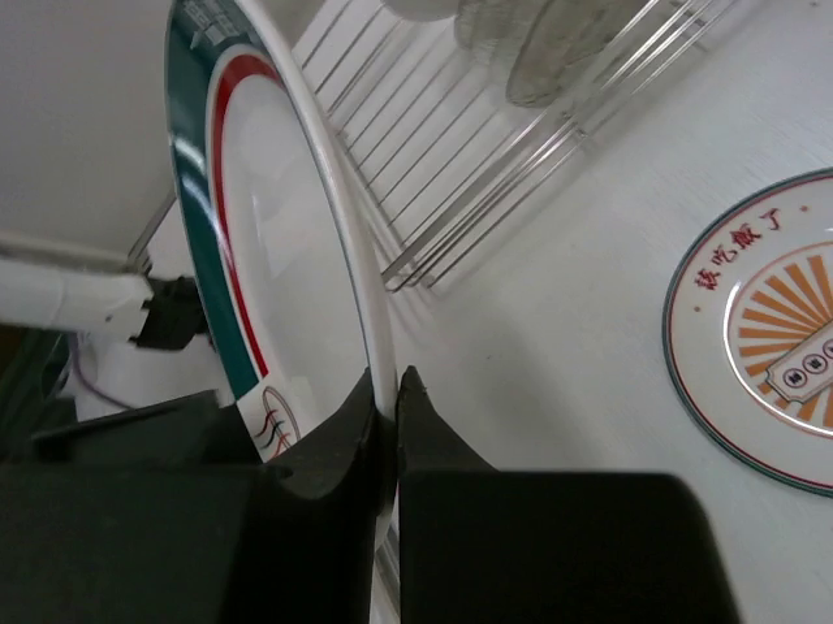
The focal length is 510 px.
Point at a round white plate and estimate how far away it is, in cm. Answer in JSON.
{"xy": [747, 330], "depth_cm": 33.8}
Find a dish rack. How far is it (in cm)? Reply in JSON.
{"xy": [447, 159], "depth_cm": 52.2}
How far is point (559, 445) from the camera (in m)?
0.417
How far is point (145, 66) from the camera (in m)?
0.701
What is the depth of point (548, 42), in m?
0.334
